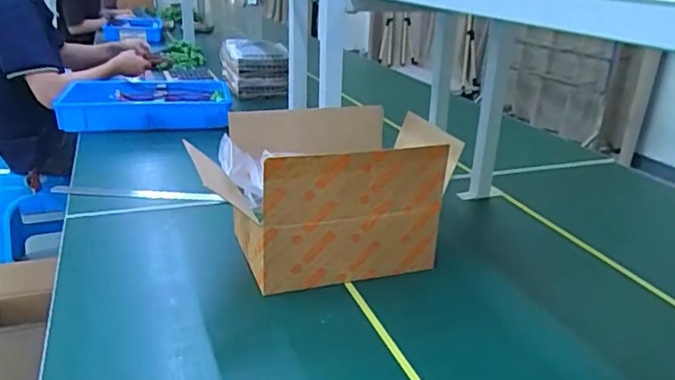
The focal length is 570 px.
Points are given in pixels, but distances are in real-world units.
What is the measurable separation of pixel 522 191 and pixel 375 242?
529 millimetres

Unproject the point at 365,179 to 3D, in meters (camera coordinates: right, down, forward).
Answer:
(0.037, -0.014, 0.759)

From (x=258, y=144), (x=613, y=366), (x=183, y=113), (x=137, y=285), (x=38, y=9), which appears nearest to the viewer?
(x=613, y=366)

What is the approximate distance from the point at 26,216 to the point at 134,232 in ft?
4.86

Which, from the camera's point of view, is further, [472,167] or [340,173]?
[472,167]

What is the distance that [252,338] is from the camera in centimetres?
69.8

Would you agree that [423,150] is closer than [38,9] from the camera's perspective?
Yes

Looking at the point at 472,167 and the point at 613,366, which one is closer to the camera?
the point at 613,366

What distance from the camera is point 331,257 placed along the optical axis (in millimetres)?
795

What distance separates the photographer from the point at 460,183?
1.17 meters

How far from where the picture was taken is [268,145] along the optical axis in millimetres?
981

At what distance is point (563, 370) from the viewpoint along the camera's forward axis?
630 millimetres

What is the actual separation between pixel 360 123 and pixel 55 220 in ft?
5.47

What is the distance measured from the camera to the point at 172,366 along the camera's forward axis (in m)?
0.65

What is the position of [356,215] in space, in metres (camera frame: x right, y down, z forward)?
(0.025, 0.034, 0.777)

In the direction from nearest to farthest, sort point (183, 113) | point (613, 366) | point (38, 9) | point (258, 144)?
point (613, 366) → point (258, 144) → point (183, 113) → point (38, 9)

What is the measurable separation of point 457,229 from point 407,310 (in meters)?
0.26

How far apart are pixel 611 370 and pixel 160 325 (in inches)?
20.97

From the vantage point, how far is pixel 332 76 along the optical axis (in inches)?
55.85

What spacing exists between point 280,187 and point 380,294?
220 mm

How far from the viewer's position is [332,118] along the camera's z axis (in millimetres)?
964

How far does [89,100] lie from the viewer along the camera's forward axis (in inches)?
59.53

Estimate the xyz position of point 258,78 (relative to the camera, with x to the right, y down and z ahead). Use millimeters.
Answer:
(-248, -352, 1797)
